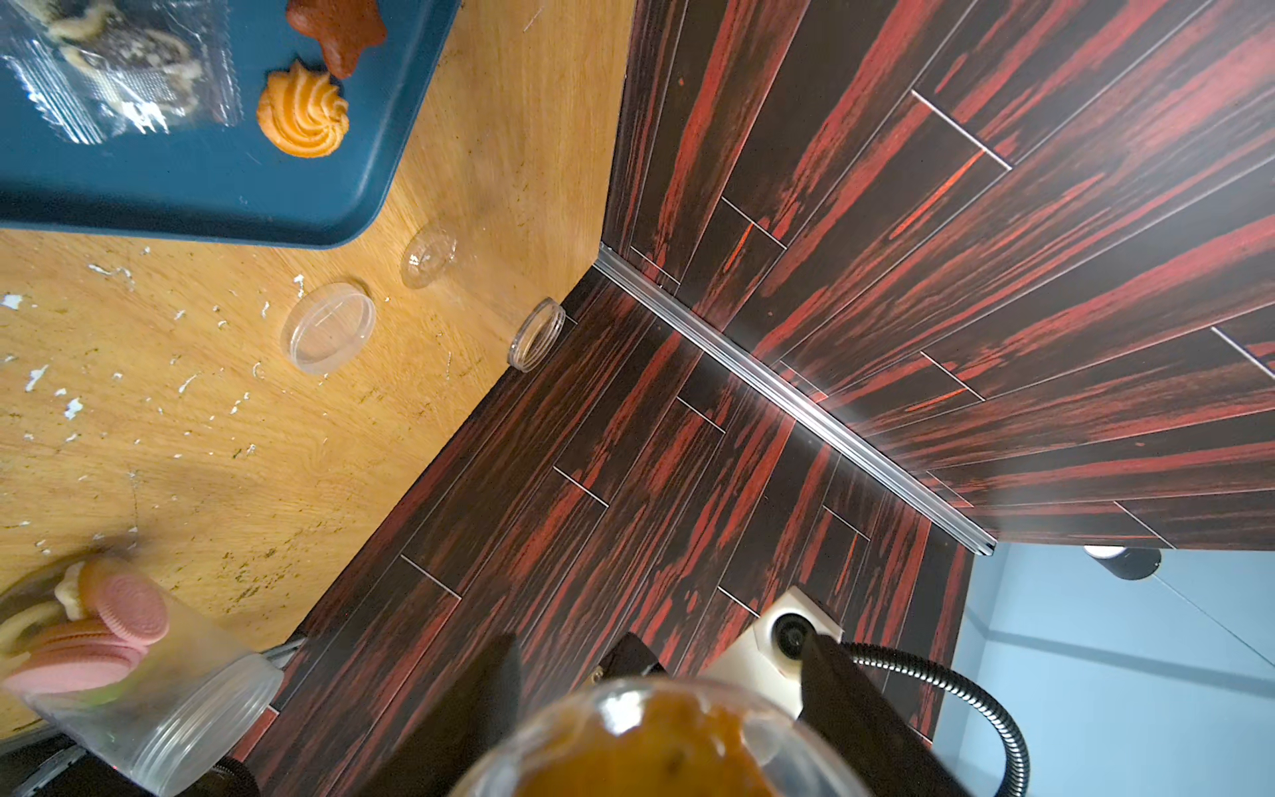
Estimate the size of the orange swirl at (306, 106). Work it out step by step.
Physical span ≈ 3.9 cm
Edge pixels: (287, 153), (321, 72)
Span in pixels = √((321 - 287)² + (153 - 72)²) = 88 px
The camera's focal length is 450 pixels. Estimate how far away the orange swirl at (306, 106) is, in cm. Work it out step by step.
Depth = focal length · physical span / span in pixels = 450 · 3.9 / 88 = 19.9 cm
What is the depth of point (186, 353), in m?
0.241
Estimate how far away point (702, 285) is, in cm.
78.1
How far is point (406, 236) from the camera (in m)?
0.342
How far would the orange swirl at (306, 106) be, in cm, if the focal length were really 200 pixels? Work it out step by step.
Depth = focal length · physical span / span in pixels = 200 · 3.9 / 88 = 8.9 cm
